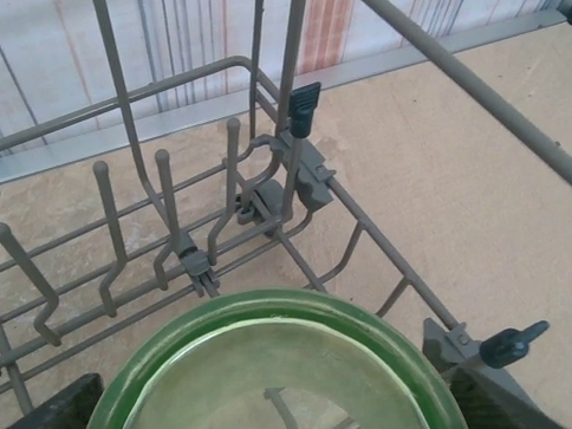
What's the straight distance from the green cup at pixel 274,416 over to the spot at 292,402, in centimetres? Number only. Answer: 0.5
Depth-wise, which is further back, the spot at 202,125 or the spot at 119,202? Answer: spot at 202,125
Is the spot at 427,196 or the spot at 292,402 the nearer one? Answer: spot at 292,402
How much farther from the viewer is the spot at 466,227 than the green cup at pixel 274,416, in centimetres? Number only. Answer: 20.4
Let me check the distance from the spot at 563,348 to the spot at 427,196. I need it in centimetres. Number only. Answer: 11.7
Is the spot at 563,348 nearer than 20 centimetres to the camera or not? Write 1 for yes and 0 for no. Answer: 0
What depth would a depth sensor at the camera report for the spot at 234,90, in centimetres? Number only. Answer: 37.2
